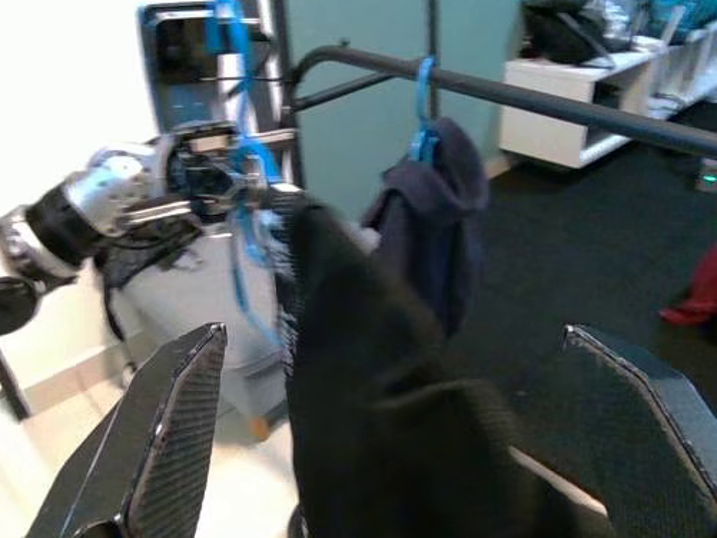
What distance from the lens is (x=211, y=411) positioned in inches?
3.84

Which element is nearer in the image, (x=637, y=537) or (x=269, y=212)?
(x=637, y=537)

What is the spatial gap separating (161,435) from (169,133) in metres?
0.322

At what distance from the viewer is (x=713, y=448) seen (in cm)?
7.6

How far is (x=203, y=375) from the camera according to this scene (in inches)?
3.73

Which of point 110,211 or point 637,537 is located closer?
point 637,537

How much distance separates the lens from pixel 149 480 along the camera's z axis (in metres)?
0.073

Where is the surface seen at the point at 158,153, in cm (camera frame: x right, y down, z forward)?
(-13.1, -7.6, 37.5)

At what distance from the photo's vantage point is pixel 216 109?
1.232ft

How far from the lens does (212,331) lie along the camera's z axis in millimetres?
103

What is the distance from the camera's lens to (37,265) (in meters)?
0.410

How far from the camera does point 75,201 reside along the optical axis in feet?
1.313

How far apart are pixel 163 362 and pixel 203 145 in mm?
292

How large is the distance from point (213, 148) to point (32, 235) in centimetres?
15.8

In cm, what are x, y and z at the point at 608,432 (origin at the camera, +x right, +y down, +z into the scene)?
(3.9, 2.5, 8.9)
